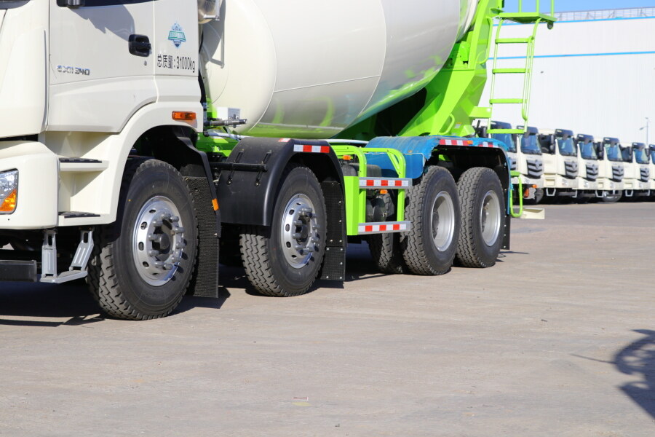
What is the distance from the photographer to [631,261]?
12594 mm

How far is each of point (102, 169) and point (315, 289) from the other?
10.6 ft

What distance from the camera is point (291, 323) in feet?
23.6

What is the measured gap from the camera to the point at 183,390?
4945 mm

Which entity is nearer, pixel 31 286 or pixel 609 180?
pixel 31 286

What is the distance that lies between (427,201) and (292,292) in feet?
8.26

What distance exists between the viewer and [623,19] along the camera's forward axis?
57.7 metres

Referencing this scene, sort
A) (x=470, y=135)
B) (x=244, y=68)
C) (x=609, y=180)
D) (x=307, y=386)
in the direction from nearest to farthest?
1. (x=307, y=386)
2. (x=244, y=68)
3. (x=470, y=135)
4. (x=609, y=180)

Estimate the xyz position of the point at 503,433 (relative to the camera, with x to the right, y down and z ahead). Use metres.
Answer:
(0.75, 0.92, 4.26)

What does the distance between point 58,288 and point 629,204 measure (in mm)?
28922

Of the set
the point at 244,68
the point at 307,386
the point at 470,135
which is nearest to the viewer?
the point at 307,386

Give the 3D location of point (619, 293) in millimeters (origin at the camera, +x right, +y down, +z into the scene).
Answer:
(2730, 697, 9352)

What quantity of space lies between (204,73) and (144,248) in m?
1.72

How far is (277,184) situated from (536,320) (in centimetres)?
229

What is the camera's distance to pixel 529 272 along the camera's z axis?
11.2m

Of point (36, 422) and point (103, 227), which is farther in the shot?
point (103, 227)

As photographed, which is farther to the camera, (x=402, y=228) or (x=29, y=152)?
(x=402, y=228)

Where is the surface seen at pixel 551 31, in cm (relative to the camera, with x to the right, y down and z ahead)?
(1307, -1090, 5847)

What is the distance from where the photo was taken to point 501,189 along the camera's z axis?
12.1m

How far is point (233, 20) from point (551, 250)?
24.9 feet

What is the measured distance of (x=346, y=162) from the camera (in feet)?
31.7

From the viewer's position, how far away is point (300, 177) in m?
8.45

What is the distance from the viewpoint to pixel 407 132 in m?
11.8
